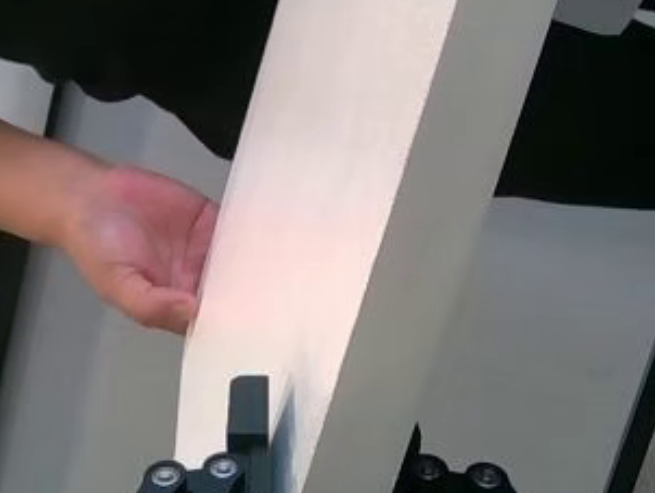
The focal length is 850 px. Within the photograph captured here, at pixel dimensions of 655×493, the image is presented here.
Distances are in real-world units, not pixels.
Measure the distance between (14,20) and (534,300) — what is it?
0.961 metres

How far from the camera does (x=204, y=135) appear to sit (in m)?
0.720

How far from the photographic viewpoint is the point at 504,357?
53.24 inches

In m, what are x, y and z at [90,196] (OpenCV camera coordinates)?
(-0.142, -0.030, 0.499)

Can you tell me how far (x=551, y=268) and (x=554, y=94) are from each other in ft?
2.203

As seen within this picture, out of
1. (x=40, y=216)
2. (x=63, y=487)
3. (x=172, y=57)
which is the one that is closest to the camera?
(x=40, y=216)

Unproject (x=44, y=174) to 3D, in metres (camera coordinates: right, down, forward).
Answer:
(-0.176, -0.044, 0.515)

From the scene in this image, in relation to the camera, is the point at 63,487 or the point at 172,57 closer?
the point at 172,57

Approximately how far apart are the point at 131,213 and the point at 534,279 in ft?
3.073

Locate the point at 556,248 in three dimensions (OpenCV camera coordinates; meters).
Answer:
(0.343, 0.001, 1.317)

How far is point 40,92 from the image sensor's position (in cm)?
110.3

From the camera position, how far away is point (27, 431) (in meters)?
1.248

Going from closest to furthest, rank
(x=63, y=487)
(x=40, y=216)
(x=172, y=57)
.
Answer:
(x=40, y=216) < (x=172, y=57) < (x=63, y=487)

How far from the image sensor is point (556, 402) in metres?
1.390

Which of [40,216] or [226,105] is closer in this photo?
[40,216]

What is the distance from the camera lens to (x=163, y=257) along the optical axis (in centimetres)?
49.4

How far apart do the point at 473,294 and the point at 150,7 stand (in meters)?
0.852

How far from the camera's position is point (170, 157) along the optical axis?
3.843 ft

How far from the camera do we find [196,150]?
3.841 ft

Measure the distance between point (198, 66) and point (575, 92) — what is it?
0.305 metres

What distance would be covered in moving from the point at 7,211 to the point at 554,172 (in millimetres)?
451

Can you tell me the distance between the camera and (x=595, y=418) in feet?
4.626
